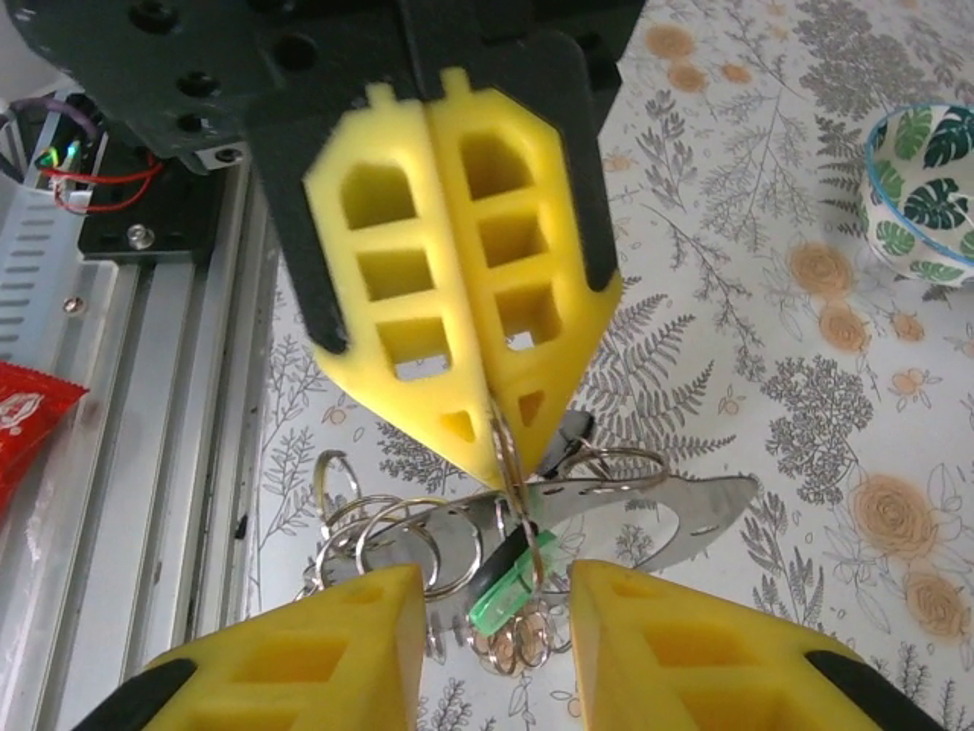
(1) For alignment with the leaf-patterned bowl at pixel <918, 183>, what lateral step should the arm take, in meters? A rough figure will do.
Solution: Close to 0.27 m to the right.
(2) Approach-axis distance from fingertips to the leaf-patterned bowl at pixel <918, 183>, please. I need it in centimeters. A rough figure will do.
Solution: 31 cm more.
